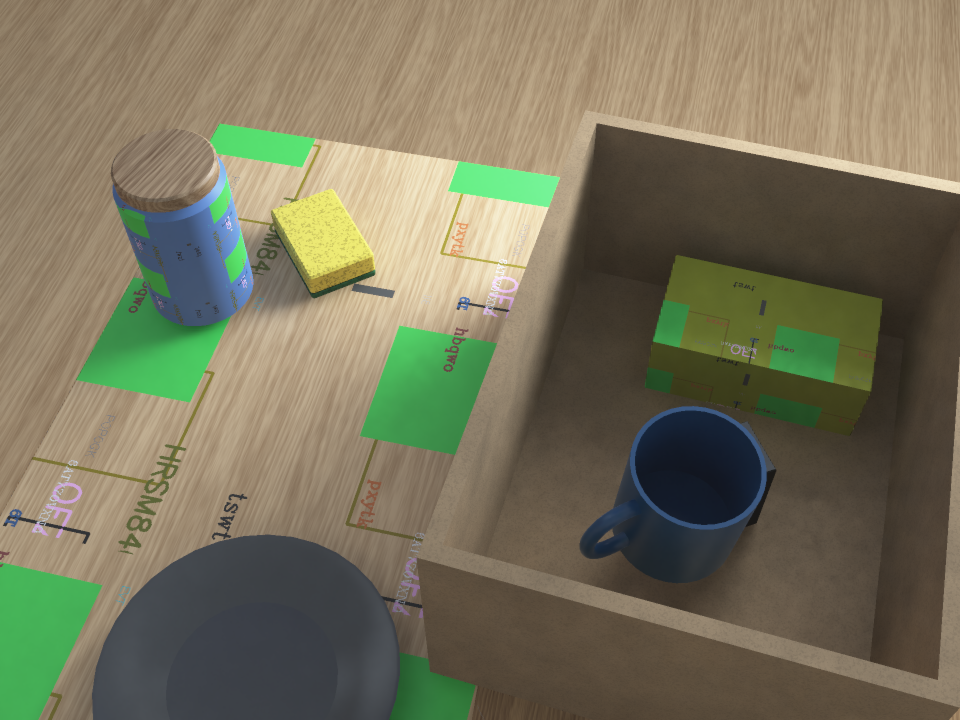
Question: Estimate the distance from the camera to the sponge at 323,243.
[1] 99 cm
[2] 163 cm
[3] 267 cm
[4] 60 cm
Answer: [1]

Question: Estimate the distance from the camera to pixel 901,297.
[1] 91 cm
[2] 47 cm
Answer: [1]

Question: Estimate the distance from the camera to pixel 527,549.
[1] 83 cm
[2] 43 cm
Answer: [1]

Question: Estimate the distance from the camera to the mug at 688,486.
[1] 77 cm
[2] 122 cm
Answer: [1]

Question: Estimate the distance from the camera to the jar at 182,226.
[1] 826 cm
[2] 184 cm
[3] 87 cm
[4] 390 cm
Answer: [3]

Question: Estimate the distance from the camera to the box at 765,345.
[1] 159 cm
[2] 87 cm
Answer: [2]

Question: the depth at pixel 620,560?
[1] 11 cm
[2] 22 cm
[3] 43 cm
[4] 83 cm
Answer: [4]

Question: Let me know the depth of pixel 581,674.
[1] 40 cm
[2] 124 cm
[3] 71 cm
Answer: [3]

